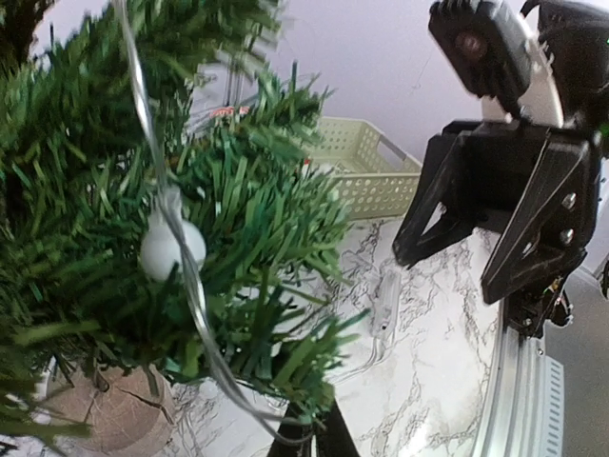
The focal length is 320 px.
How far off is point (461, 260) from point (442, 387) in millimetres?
225

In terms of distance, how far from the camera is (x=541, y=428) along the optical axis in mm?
250

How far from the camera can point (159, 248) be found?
0.219ft

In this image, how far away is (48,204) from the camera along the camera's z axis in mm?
71

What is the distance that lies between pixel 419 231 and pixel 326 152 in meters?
0.48

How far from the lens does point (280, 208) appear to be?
0.09 m

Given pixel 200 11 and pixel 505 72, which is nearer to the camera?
pixel 200 11

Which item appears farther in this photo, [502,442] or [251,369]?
[502,442]

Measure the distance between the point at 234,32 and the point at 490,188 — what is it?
0.16 metres

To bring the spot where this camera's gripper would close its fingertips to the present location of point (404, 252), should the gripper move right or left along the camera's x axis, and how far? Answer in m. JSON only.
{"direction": "right", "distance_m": 0.046}

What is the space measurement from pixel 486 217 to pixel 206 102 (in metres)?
0.74

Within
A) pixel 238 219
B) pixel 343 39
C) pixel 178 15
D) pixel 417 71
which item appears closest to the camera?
pixel 178 15

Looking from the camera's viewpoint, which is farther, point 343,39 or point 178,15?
point 343,39

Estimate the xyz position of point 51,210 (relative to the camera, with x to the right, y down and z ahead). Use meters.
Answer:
(-0.075, -0.007, 0.072)

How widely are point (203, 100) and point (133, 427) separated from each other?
29.30 inches

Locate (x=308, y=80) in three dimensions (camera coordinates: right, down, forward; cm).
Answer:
(-0.4, -35.5, 68.4)

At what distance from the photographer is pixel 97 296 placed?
0.225 feet

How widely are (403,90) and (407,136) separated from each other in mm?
98

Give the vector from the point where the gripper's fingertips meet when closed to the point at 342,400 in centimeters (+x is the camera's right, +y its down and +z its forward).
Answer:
(2.7, 9.4, 16.7)

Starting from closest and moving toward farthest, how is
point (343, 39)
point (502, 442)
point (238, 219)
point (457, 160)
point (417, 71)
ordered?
point (238, 219) < point (457, 160) < point (502, 442) < point (417, 71) < point (343, 39)

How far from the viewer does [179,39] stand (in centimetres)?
6.1

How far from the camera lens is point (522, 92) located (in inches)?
4.62

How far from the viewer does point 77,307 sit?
0.07 meters

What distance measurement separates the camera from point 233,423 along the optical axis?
225 millimetres

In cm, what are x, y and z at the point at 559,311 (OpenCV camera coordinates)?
(40.5, 12.6, 40.5)

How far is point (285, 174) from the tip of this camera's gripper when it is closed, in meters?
0.07

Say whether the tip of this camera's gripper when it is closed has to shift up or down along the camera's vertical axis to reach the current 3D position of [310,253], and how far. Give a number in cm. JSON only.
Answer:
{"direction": "up", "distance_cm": 4.7}
